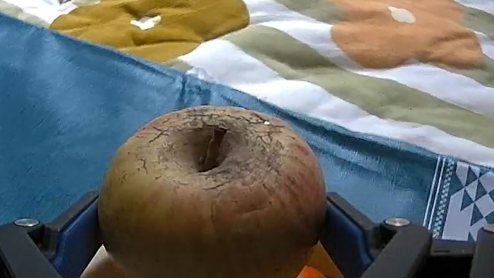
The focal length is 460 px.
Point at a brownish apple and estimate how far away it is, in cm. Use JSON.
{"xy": [214, 199], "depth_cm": 10.5}
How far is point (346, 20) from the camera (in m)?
0.69
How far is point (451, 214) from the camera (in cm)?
22.3
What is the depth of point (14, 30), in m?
0.35
